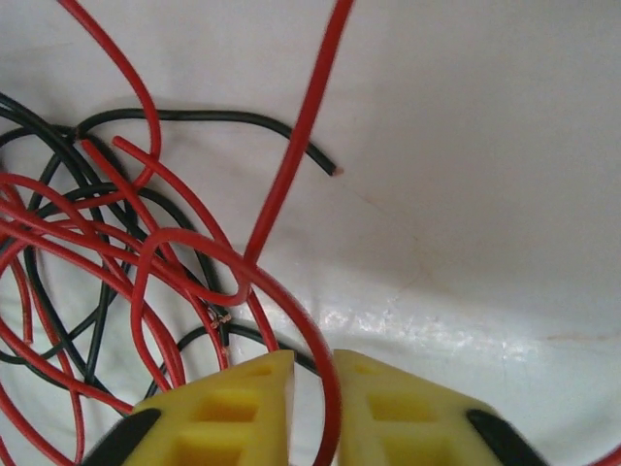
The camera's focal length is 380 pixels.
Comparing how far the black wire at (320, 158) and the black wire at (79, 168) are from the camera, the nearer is the black wire at (320, 158).
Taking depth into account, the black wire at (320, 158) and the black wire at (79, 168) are 8.5 cm apart.
